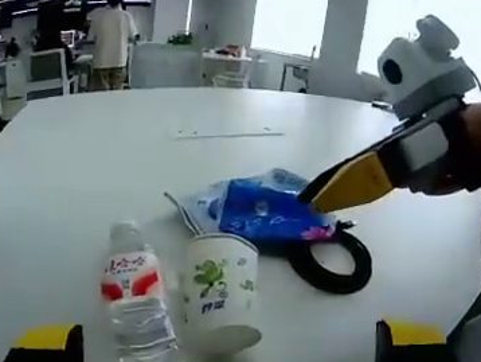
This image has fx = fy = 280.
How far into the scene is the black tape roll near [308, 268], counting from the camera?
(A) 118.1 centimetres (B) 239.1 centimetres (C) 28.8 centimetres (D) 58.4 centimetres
(C) 28.8 centimetres
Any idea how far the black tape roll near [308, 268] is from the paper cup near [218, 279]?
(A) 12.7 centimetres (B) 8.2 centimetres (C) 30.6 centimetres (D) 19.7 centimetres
(A) 12.7 centimetres
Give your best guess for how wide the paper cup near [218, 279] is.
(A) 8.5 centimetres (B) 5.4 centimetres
(B) 5.4 centimetres
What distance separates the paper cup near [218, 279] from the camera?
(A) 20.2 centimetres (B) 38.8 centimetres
(A) 20.2 centimetres
